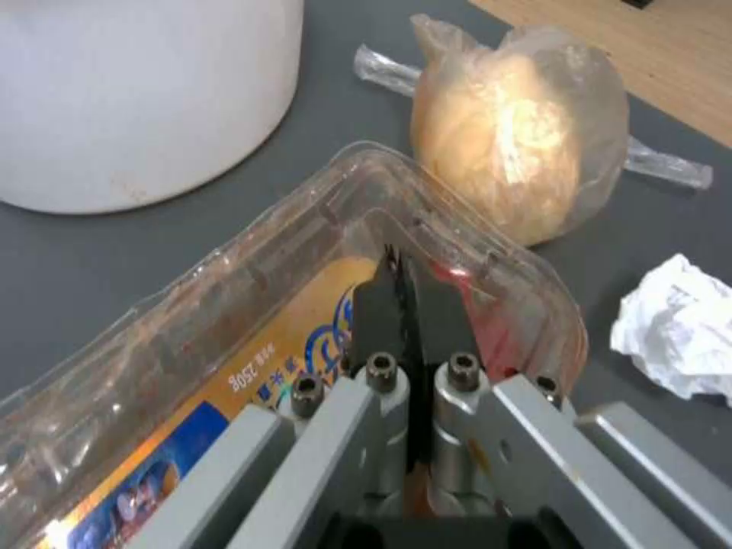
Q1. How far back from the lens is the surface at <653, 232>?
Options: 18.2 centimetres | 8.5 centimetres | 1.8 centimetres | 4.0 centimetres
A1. 18.2 centimetres

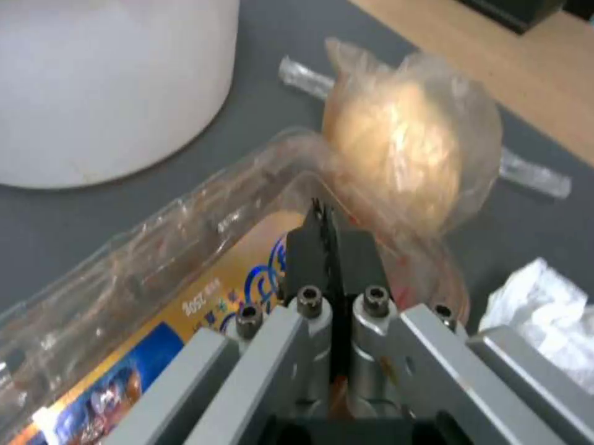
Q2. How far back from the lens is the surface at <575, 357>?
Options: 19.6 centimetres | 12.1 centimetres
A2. 12.1 centimetres

